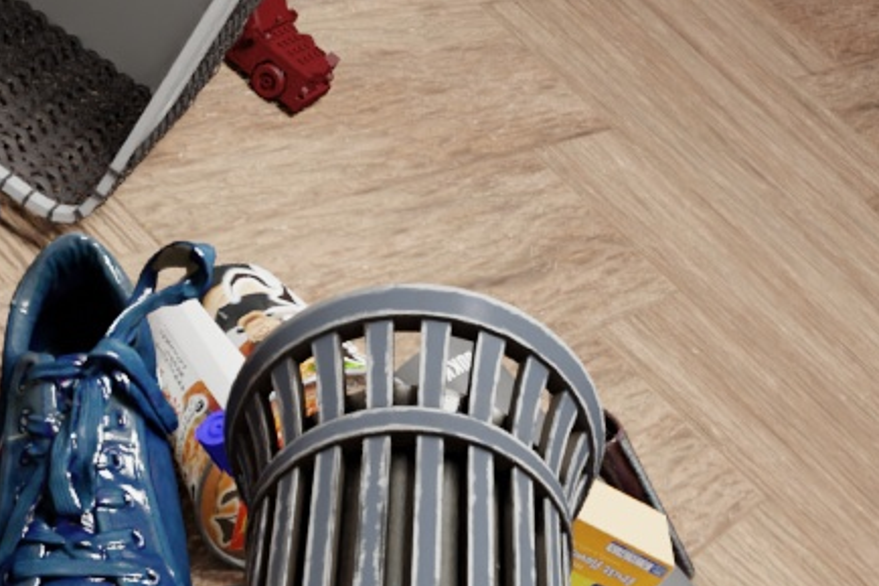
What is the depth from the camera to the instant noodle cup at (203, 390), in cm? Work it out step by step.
Edges: (272, 272), (205, 548)
True span across the view ~ 14.2 cm
Apparent span = sqrt((272 - 205)**2 + (548 - 272)**2) = 284 px
Focal length ~ 1860 px
Distance from the camera = focal length * true span / apparent span = 1860 * 14.2 / 284 = 93.0 cm
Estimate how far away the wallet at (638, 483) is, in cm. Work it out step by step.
Edges: (603, 412), (687, 574)
True span across the view ~ 10.6 cm
Apparent span = sqrt((687 - 603)**2 + (574 - 412)**2) = 182 px
Distance from the camera = focal length * true span / apparent span = 1860 * 10.6 / 182 = 108.3 cm
